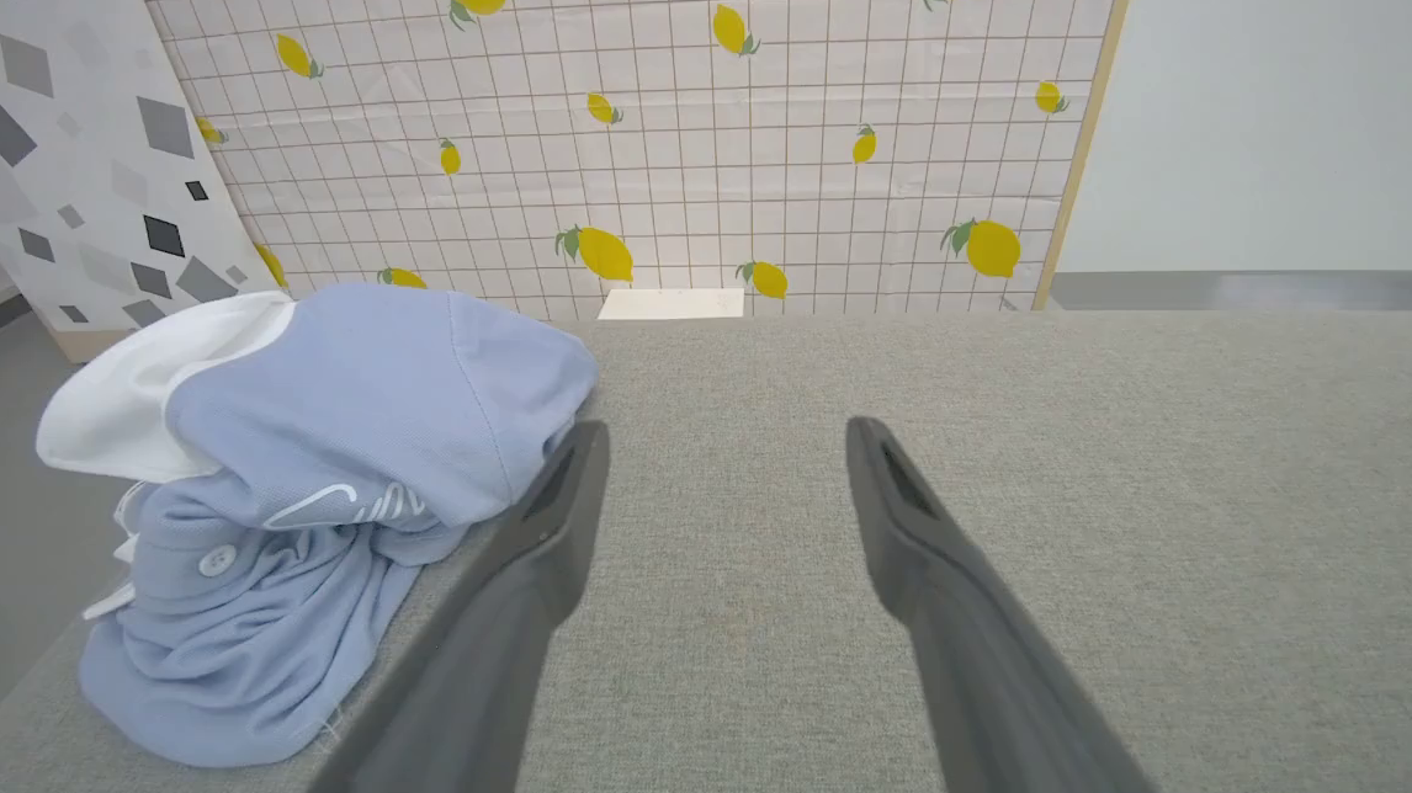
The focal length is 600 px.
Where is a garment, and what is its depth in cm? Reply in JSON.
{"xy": [332, 425], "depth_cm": 21.3}
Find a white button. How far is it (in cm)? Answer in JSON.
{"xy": [211, 567], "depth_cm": 20.1}
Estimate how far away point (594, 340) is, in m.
0.424
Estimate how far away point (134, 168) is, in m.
0.877
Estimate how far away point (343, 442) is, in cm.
21.1
